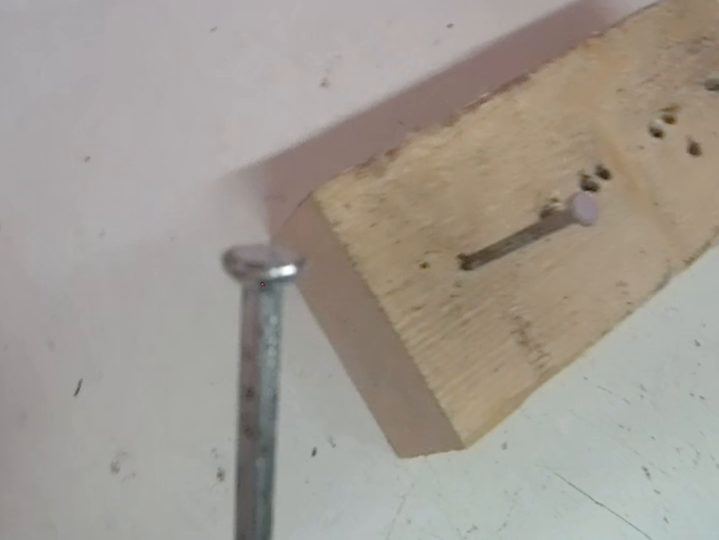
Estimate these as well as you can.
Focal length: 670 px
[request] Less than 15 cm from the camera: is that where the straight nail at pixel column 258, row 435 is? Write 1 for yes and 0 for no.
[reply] 1
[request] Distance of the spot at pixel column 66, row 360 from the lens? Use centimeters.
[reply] about 18.6 cm
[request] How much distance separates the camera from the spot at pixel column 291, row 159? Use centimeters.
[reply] about 23.9 cm
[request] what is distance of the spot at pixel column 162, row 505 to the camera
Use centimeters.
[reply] about 18.6 cm
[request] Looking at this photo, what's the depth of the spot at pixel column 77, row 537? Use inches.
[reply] about 6.8 in
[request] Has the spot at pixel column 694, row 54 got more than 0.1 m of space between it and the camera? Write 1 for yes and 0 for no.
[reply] 1
